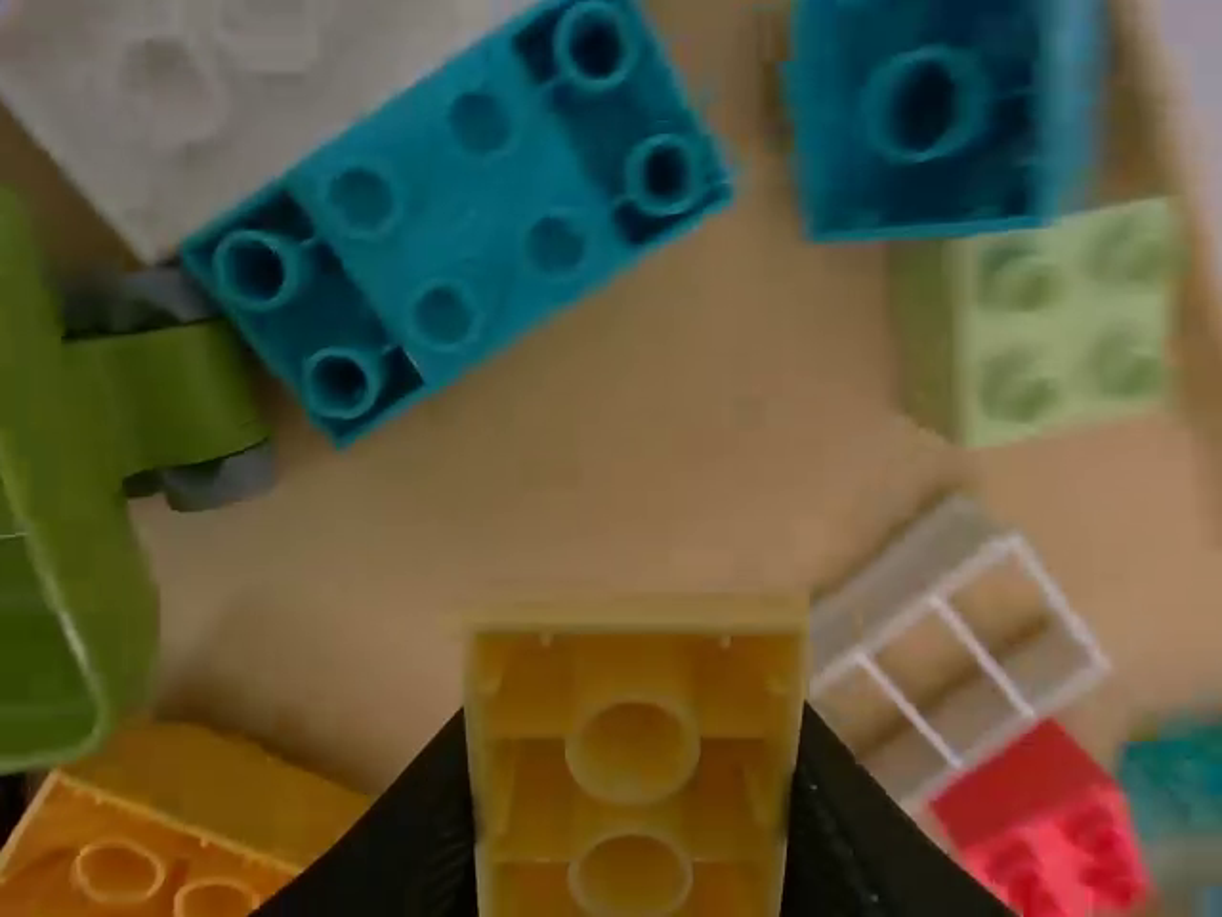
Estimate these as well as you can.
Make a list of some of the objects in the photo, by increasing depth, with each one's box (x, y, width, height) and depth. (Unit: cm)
green toy vehicle: [0, 189, 271, 585]; 8.8 cm
blue toy brick: [183, 0, 548, 445]; 8.9 cm
white toy brick: [0, 0, 529, 262]; 9.3 cm
blue toy brick: [785, 0, 321, 241]; 9.8 cm
light green toy brick: [892, 199, 290, 248]; 10.2 cm
white toy brick: [810, 497, 299, 311]; 12.9 cm
orange toy brick: [932, 720, 217, 197]; 13.7 cm
blue toy brick: [1117, 722, 105, 120]; 15.7 cm
teal toy brick: [1115, 714, 107, 186]; 15.7 cm

